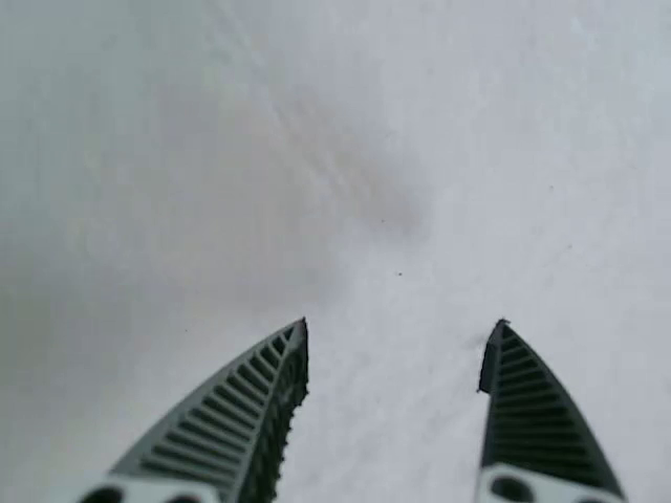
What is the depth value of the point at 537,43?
From the viewpoint of this photo, the point at 537,43 is 16.0 centimeters away.
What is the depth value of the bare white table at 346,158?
From the viewpoint of this photo, the bare white table at 346,158 is 14.8 centimeters away.
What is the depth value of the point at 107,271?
From the viewpoint of this photo, the point at 107,271 is 13.8 centimeters away.
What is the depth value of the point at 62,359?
From the viewpoint of this photo, the point at 62,359 is 13.6 centimeters away.
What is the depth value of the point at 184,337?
From the viewpoint of this photo, the point at 184,337 is 14.1 centimeters away.
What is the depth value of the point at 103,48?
From the viewpoint of this photo, the point at 103,48 is 13.7 centimeters away.
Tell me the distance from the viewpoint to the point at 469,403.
The picture puts the point at 469,403 at a depth of 15.4 centimeters.
